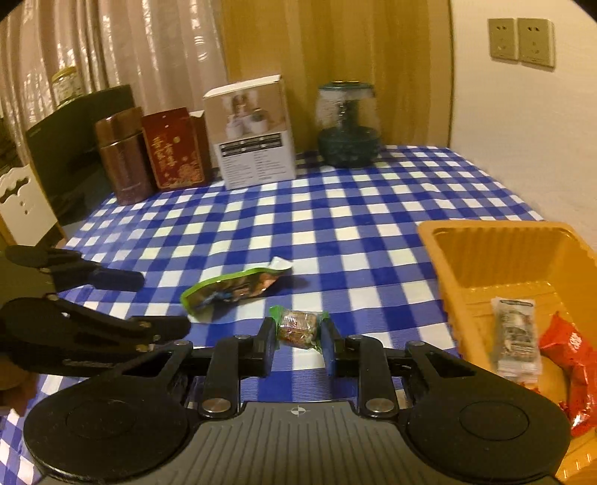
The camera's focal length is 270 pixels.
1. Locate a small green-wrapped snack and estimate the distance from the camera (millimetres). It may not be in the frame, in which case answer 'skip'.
(x=299, y=330), 139 mm
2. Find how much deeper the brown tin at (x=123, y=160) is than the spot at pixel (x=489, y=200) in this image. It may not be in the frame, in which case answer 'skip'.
78 mm.
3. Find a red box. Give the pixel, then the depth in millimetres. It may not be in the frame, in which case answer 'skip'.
(x=174, y=149), 466 mm
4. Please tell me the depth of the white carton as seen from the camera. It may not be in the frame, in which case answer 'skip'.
432 mm.
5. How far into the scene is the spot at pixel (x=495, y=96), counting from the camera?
364 mm.
